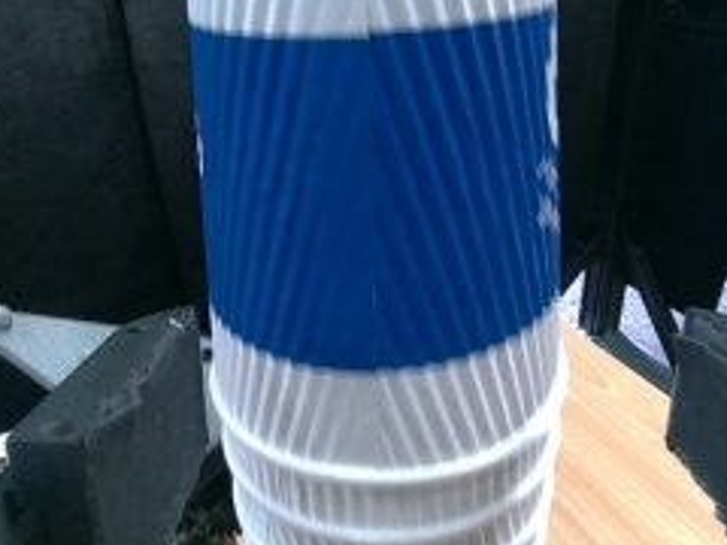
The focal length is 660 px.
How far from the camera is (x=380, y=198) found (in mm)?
96

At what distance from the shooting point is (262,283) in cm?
10.8

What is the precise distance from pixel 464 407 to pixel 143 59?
1.181 meters

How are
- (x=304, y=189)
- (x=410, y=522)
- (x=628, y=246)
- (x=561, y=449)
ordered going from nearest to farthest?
1. (x=304, y=189)
2. (x=410, y=522)
3. (x=561, y=449)
4. (x=628, y=246)

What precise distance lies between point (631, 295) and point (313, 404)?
1.800m

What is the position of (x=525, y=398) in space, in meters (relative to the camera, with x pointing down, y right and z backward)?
(0.023, 0.030, -0.119)

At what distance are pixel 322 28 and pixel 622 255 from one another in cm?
168.9

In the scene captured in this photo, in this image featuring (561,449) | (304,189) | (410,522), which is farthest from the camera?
(561,449)

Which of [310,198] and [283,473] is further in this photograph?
[283,473]

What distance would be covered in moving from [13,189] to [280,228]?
1.190 meters

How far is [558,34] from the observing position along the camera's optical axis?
4.595 feet

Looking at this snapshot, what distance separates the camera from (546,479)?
0.141 metres

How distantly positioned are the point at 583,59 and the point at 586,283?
587 millimetres

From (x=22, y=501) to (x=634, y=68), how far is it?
5.192ft

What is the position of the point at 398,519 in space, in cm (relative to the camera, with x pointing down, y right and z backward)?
(4.5, 0.6, -11.8)

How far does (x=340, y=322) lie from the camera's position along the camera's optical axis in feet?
0.343

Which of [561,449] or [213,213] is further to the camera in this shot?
[561,449]

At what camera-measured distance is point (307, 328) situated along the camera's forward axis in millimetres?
107

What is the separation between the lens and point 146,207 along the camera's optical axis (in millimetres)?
1258

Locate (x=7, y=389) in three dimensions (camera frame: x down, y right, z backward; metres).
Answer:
(0.227, -0.690, -1.275)

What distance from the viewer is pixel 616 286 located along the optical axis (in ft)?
5.574

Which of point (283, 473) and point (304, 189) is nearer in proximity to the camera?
point (304, 189)

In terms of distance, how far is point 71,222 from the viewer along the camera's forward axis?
1199 mm
